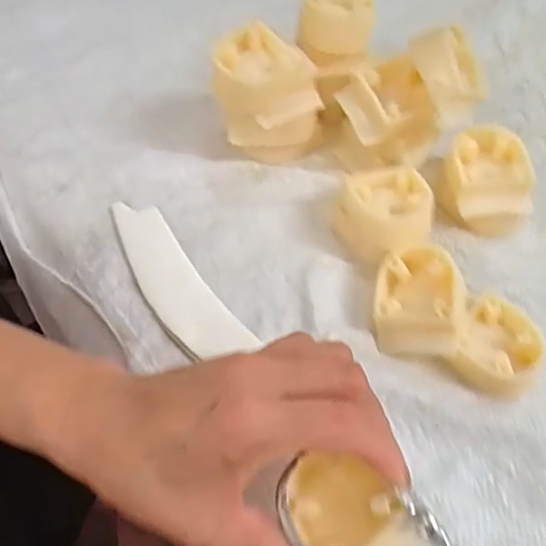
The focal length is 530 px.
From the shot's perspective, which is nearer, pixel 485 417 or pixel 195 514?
pixel 195 514

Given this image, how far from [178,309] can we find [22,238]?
0.12m

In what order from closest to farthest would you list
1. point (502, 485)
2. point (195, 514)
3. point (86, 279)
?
point (195, 514)
point (502, 485)
point (86, 279)

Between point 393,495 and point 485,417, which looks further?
point 485,417

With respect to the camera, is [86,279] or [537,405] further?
[86,279]

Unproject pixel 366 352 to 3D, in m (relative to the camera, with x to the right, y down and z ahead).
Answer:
(0.054, 0.046, 0.305)

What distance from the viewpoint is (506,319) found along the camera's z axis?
305mm

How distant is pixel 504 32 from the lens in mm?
459

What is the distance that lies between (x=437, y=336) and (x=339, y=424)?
0.12 meters

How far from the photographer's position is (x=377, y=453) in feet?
0.65

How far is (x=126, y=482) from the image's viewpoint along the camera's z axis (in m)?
0.20

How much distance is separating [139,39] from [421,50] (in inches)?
9.71

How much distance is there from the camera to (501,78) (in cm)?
43.1

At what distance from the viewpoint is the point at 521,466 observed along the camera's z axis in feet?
0.90

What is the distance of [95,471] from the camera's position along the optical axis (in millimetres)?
204

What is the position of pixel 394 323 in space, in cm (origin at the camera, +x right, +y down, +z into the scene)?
(6.8, 2.9, 29.7)

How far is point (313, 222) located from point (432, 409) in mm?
138

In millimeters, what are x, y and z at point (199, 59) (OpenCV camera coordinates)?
(-59, -172, 426)

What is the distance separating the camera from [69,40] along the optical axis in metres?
0.43

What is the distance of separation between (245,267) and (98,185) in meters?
0.12

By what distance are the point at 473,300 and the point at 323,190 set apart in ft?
0.39

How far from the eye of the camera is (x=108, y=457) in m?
0.20

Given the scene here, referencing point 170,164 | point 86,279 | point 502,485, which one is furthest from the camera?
point 170,164
